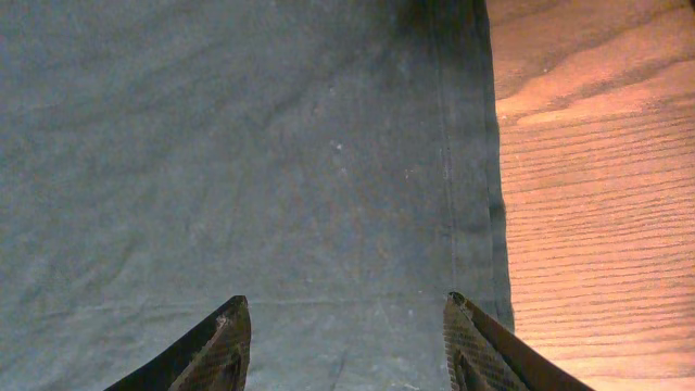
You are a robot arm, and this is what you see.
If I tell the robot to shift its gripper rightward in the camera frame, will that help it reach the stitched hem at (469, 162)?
yes
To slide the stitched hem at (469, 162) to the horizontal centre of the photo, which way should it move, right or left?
left
